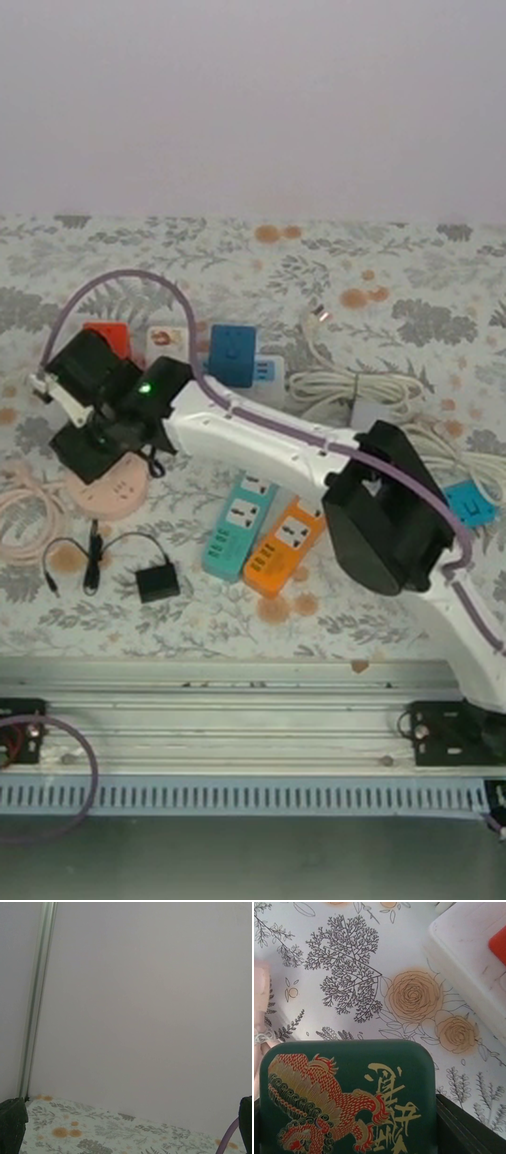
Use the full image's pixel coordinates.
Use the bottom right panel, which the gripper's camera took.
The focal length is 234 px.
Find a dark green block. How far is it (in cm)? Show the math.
Location: (346, 1094)
Opposite edges: (260, 1096), (434, 1096)
Apparent size = 434 - 260 = 174 px
Physical size ≈ 5.6 cm
Depth = focal length · physical size / apparent size = 234 · 5.6 / 174 = 7.5 cm
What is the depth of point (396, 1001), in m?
0.173
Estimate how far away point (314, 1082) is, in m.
0.073
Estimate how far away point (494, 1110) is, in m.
0.162
